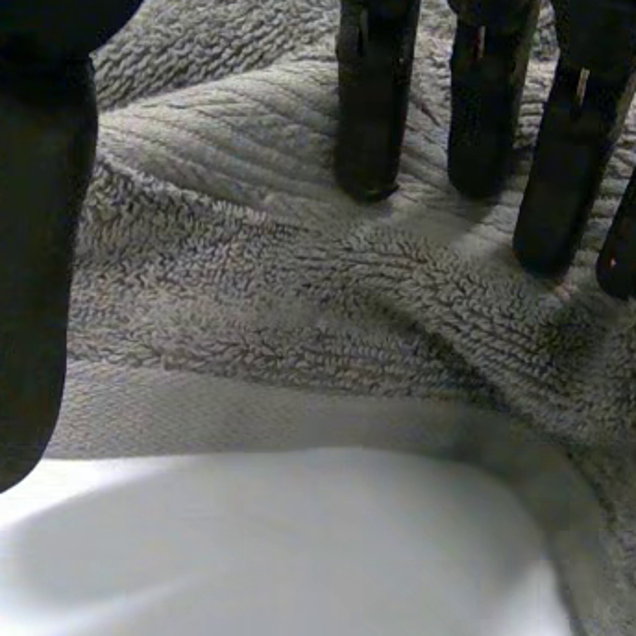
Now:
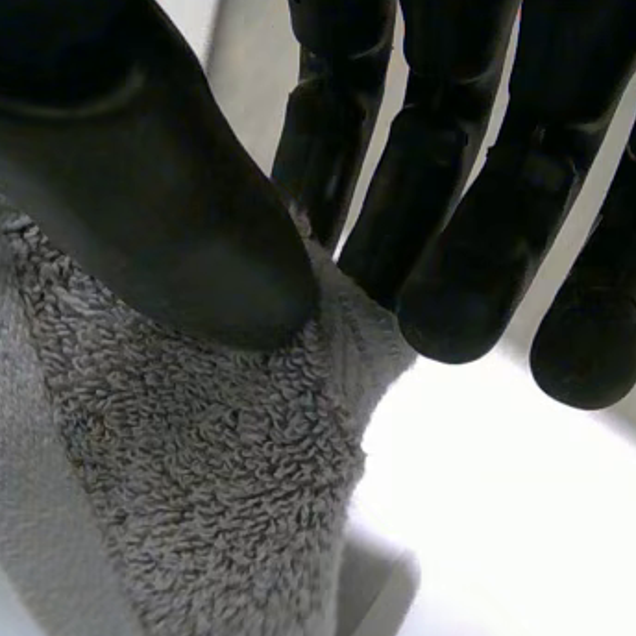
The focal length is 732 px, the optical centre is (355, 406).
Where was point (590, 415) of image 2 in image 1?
out of view
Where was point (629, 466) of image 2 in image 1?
out of view
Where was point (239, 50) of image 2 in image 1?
out of view
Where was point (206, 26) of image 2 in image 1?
out of view
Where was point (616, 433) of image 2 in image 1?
out of view
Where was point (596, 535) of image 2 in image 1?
out of view
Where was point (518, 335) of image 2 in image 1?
out of view
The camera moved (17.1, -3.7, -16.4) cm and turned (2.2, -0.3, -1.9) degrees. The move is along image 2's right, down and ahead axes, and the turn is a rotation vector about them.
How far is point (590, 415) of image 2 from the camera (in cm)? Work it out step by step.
Match in image 1: out of view, so can't triangulate
Depth ≈ 67.3 cm
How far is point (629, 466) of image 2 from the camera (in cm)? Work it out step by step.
Match in image 1: out of view, so can't triangulate
Depth ≈ 62.0 cm
